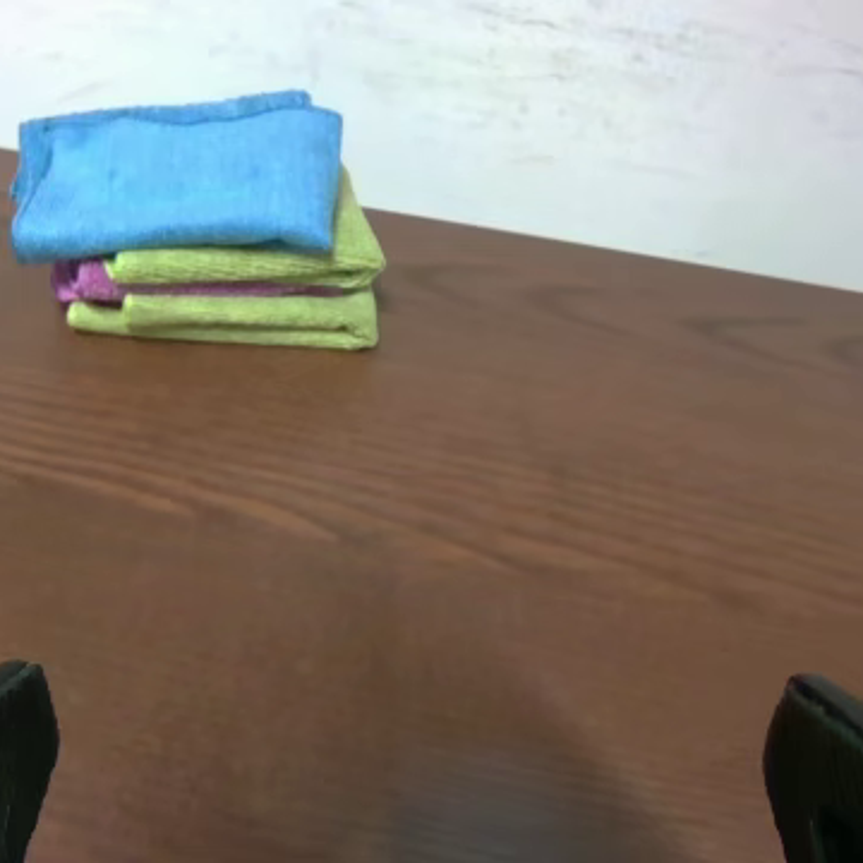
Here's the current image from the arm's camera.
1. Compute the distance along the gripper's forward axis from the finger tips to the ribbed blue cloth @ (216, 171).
Around 35.5 cm to go.
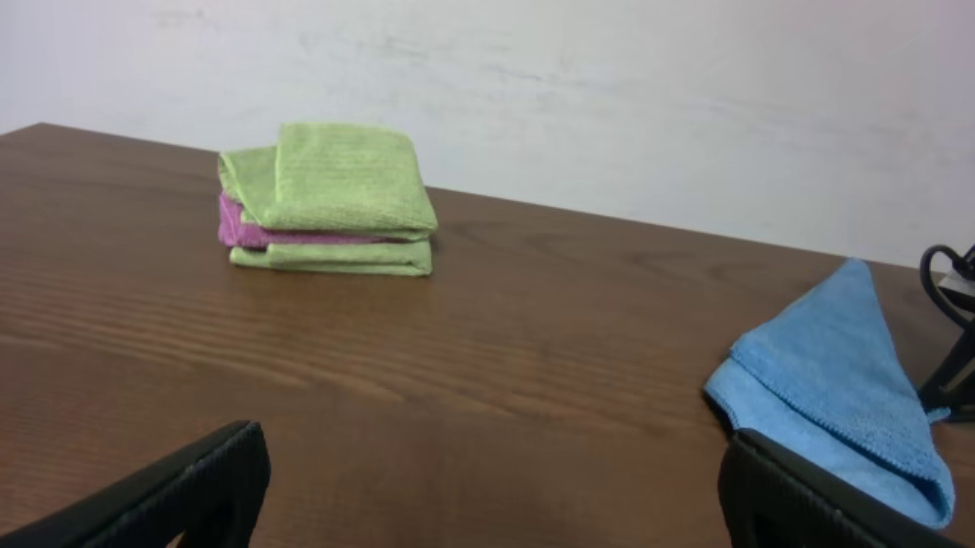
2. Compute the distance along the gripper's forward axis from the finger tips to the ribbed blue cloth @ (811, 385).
Around 22.6 cm to go.
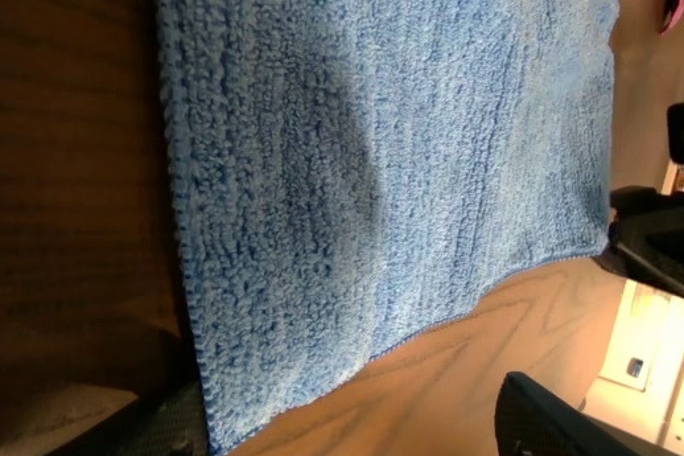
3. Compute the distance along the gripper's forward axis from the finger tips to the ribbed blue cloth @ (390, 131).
Around 4.5 cm to go.
